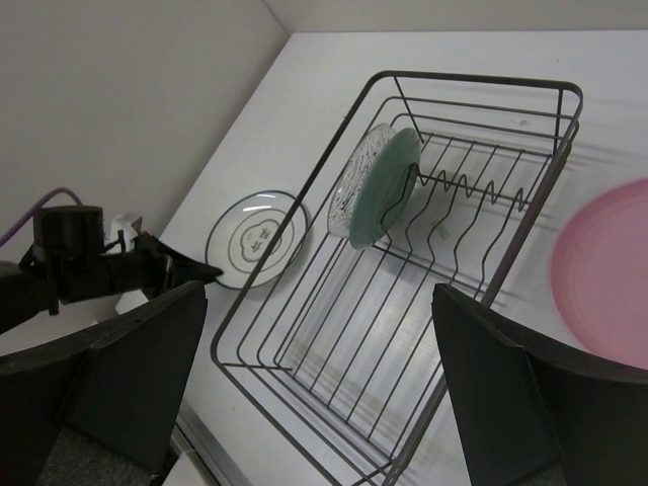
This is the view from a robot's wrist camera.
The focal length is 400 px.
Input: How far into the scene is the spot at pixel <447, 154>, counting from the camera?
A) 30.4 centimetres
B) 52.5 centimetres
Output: B) 52.5 centimetres
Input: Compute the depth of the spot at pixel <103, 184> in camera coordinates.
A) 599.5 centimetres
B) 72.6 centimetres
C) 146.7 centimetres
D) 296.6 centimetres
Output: B) 72.6 centimetres
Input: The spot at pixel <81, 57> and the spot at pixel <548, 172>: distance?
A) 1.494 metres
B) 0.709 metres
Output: B) 0.709 metres
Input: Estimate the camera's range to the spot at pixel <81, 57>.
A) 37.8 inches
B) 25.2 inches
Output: B) 25.2 inches
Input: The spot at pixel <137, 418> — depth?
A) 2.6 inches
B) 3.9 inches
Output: B) 3.9 inches
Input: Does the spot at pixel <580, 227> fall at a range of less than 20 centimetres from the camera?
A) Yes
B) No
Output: B) No
